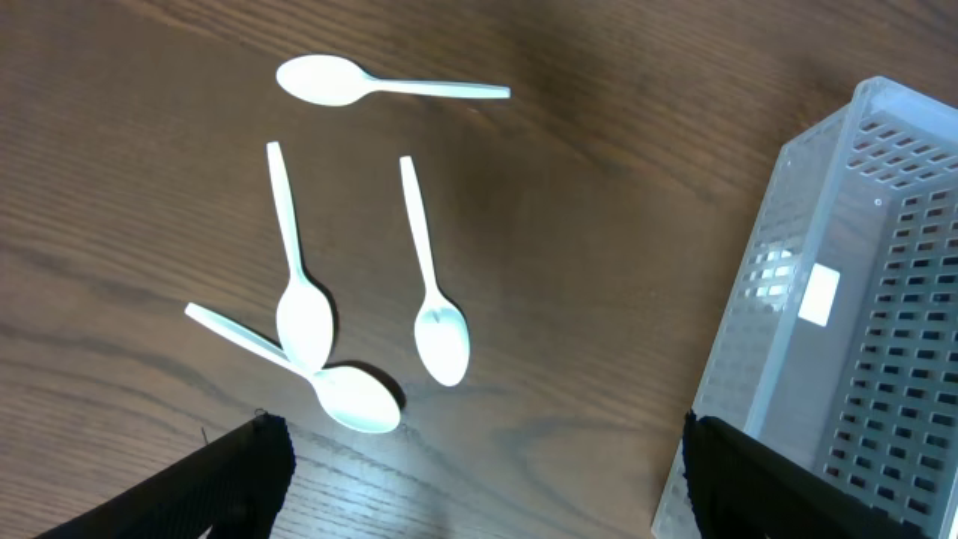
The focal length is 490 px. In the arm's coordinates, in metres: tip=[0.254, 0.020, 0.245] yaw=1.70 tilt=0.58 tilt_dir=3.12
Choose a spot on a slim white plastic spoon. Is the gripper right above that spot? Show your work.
Slim white plastic spoon: at (440, 330)
Going straight down, the gripper lands at: (447, 357)
Gap right in the picture ~ -0.005 m
Gap up in the picture ~ 0.020 m
Picture right, in the arm's axes = (cos(yaw), sin(yaw)) = (cos(1.70), sin(1.70)) = (-0.129, 0.992)
Picture up, in the arm's axes = (-sin(yaw), cos(yaw)) = (-0.992, -0.129)
Move = gap right * picture right + gap up * picture up = -0.005 * (-0.129, 0.992) + 0.020 * (-0.992, -0.129) = (-0.019, -0.008) m
Target = tip + move = (0.254, 0.020) + (-0.019, -0.008) = (0.235, 0.012) m
Distance to move = sqrt((-0.019)**2 + (-0.008)**2) = 0.021 m
Lined up (within 0.02 m)? 0.021 >= 0.02, so no
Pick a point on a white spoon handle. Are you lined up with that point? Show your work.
White spoon handle: at (274, 156)
Going straight down, the gripper lands at: (447, 357)
Gap right in the picture ~ -0.129 m
Gap up in the picture ~ 0.144 m
Picture right, in the arm's axes = (cos(yaw), sin(yaw)) = (cos(1.70), sin(1.70)) = (-0.129, 0.992)
Picture up, in the arm's axes = (-sin(yaw), cos(yaw)) = (-0.992, -0.129)
Move = gap right * picture right + gap up * picture up = -0.129 * (-0.129, 0.992) + 0.144 * (-0.992, -0.129) = (-0.126, -0.147) m
Target = tip + move = (0.254, 0.020) + (-0.126, -0.147) = (0.128, -0.127) m
Distance to move = sqrt((-0.126)**2 + (-0.147)**2) = 0.194 m
Lined up (within 0.02 m)? 0.194 >= 0.02, so no
